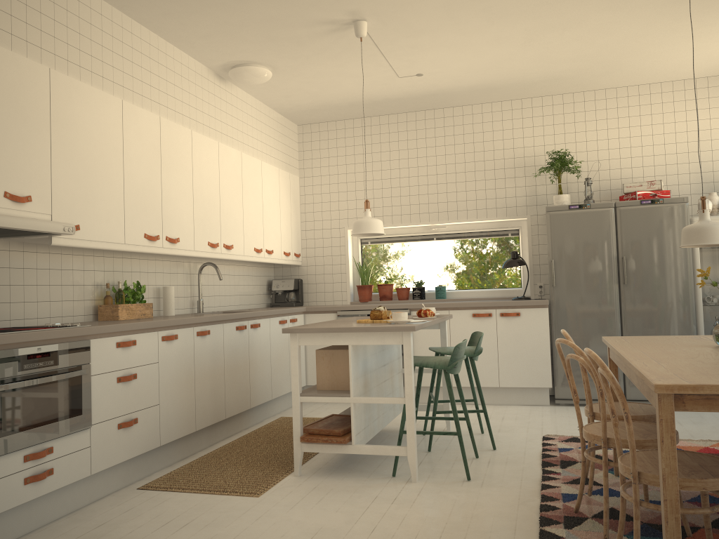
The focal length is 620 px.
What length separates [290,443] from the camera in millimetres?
4367

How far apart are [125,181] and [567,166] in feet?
12.5

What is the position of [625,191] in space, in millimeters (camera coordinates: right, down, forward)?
(2327, -639, 5451)

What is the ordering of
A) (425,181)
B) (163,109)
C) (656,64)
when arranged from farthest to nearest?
(425,181), (656,64), (163,109)

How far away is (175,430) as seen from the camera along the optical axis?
393cm

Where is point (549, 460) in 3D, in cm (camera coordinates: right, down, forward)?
(114, 117, 373)

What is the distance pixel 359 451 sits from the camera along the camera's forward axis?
3.53m

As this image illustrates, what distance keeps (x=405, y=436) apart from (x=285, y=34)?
3.00 meters

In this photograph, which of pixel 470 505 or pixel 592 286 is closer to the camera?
pixel 470 505

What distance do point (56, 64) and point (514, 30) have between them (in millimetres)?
3027

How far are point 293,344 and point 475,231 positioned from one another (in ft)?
10.6

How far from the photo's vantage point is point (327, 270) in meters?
6.64

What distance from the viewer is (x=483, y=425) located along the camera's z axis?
4.79 metres

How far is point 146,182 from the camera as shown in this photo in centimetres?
413

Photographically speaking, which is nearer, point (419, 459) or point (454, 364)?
point (454, 364)

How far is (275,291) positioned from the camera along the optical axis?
6560mm

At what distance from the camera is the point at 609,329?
5.34m

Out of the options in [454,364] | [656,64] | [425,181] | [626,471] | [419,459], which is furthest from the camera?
[425,181]

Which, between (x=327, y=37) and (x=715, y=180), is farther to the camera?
(x=715, y=180)

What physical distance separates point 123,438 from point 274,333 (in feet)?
6.80

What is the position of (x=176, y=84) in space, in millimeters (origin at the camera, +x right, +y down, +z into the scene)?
(-1334, -1316, 4542)

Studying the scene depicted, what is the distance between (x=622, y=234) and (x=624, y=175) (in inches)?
31.3

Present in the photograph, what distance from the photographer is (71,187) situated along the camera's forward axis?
3.47 meters
